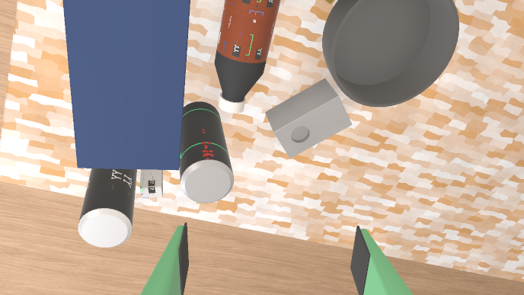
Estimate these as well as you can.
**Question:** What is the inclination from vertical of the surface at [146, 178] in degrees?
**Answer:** 0 degrees

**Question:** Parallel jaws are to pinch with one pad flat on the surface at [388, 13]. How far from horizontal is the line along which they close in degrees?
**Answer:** 90 degrees

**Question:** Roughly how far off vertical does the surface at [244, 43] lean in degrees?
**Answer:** 78 degrees

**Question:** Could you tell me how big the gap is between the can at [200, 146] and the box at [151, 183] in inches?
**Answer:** 2 inches

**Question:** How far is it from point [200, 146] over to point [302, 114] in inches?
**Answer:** 5 inches

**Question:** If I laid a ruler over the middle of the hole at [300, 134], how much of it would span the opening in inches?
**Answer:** 1 inch

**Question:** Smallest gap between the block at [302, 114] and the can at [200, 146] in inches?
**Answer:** 2 inches

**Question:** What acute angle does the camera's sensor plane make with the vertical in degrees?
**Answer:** 56 degrees

